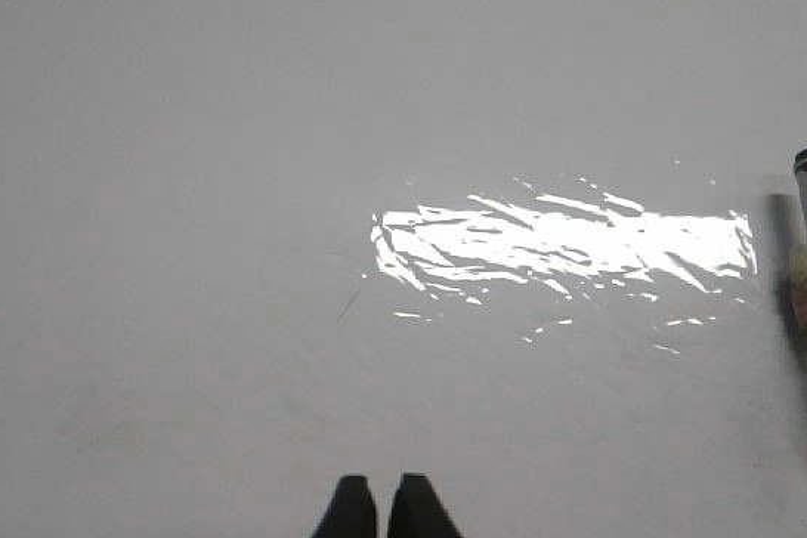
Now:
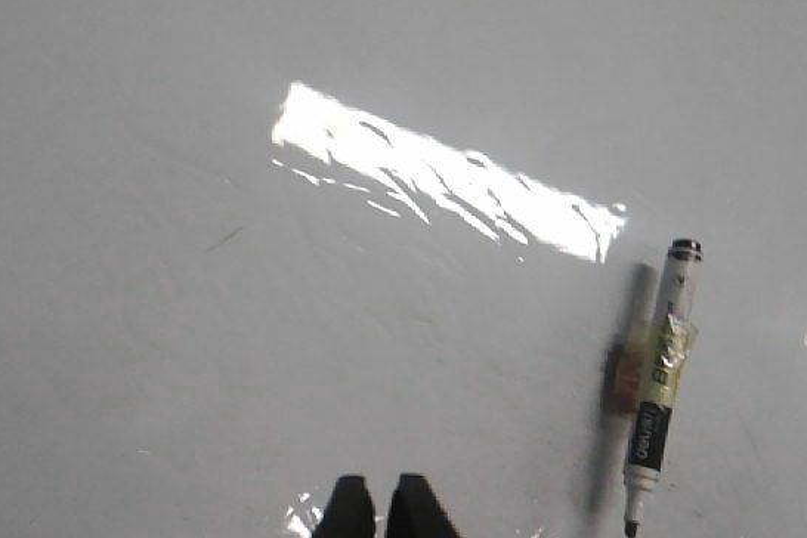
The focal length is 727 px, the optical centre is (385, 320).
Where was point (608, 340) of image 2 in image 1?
[770, 280]
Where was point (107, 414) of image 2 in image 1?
[289, 497]
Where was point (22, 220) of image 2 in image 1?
[170, 347]
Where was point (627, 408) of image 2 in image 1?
out of view
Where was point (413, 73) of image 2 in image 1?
[468, 106]
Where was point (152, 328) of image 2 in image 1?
[307, 406]
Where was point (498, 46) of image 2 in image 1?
[540, 55]
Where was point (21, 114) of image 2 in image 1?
[146, 260]
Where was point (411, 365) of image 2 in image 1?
[567, 366]
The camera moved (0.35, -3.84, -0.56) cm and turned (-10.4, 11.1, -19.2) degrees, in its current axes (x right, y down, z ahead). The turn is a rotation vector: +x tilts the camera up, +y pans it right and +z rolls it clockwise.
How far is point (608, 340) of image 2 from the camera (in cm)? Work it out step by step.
Same point in image 1: (770, 280)
Lens distortion: small
Corrected for the turn = (770, 280) rotated by (10.4, -11.1, 19.2) degrees = (623, 255)
Parallax in y = 255 - 340 = -85 px
Pixels from centre = 255 - 320 = -65 px
Depth = (focal length * move down - pixels from centre * move ahead) / parallax = (727 * (-3.84) - (-65) * (-0.56)) / (-85) = (-2791.68 - 36.4) / (-85) = -2828.08 / (-85) = 33.3 cm
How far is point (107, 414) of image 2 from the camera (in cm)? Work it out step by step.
Same point in image 1: (289, 497)
Lens distortion: small
Corrected for the turn = (289, 497) rotated by (10.4, -11.1, 19.2) degrees = (113, 303)
Parallax in y = 303 - 414 = -111 px
Pixels from centre = 303 - 320 = -17 px
Depth = (focal length * move down - pixels from centre * move ahead) / parallax = (727 * (-3.84) - (-17) * (-0.56)) / (-111) = (-2791.68 - 9.52) / (-111) = -2801.2 / (-111) = 25.2 cm
